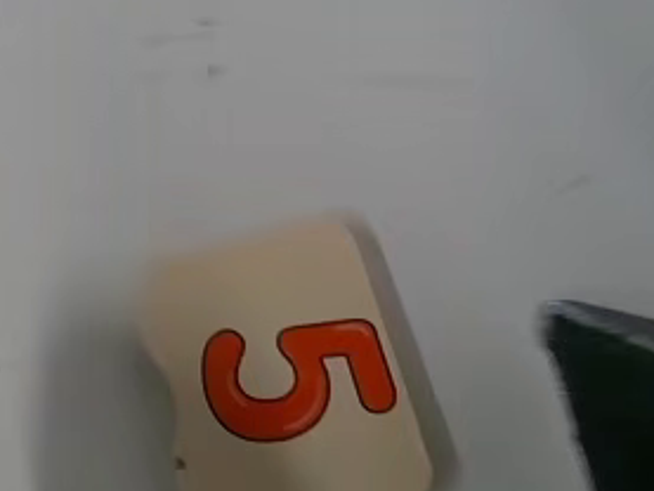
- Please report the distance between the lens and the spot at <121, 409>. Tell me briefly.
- That's 10.6 cm.
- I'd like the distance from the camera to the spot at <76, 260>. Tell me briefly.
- The depth is 11.3 cm.
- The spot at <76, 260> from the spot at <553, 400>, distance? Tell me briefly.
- Approximately 5.9 cm.
